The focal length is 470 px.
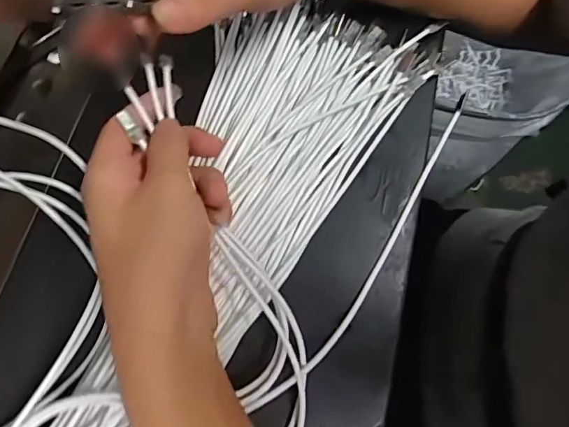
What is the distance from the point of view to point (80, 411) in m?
0.258

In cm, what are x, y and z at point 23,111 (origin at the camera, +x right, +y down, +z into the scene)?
(-20.3, -7.9, 33.6)

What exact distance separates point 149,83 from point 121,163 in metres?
0.066

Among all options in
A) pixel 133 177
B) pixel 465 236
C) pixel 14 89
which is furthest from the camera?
pixel 465 236

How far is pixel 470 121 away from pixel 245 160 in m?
0.490

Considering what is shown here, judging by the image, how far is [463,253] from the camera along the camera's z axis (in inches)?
20.12

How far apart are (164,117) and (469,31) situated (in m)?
0.288

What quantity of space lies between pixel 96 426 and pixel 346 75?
28.0 centimetres

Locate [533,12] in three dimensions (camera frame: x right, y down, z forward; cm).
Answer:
(18.6, -15.3, 36.9)

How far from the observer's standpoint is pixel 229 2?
26.4 cm

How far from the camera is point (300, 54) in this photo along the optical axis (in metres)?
0.353

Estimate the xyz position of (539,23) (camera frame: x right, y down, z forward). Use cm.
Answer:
(19.2, -14.6, 37.3)

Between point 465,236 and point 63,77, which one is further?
point 465,236

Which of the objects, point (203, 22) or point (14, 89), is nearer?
point (203, 22)

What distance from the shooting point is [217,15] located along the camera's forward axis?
26.4 centimetres

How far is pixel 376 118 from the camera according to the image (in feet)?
1.160

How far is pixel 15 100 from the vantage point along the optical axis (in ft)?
1.088

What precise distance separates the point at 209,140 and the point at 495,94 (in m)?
0.789

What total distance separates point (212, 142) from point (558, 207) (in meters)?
0.299

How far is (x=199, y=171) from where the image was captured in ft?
0.919

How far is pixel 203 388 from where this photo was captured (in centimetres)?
21.3

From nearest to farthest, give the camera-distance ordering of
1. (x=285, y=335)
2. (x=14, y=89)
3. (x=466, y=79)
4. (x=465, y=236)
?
1. (x=285, y=335)
2. (x=14, y=89)
3. (x=465, y=236)
4. (x=466, y=79)
